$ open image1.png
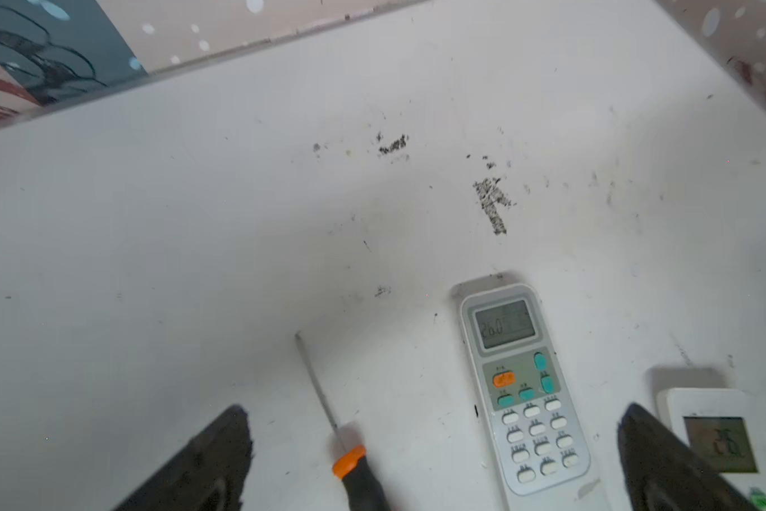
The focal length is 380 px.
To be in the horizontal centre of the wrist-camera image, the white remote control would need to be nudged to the left.
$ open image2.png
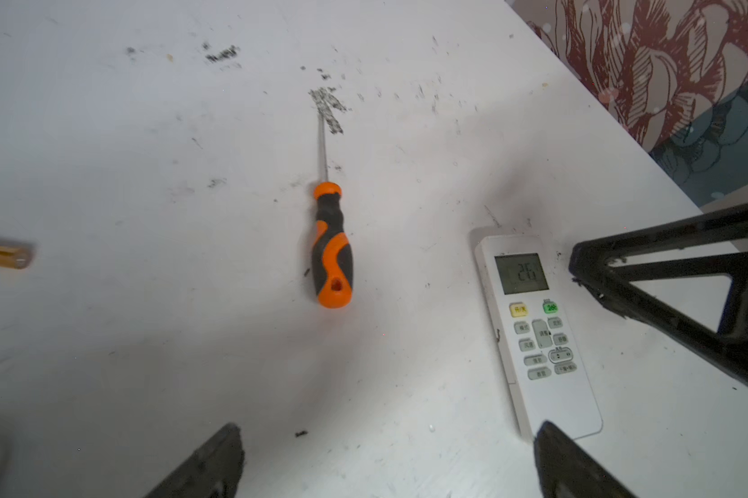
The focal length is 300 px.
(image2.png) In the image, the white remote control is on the right.
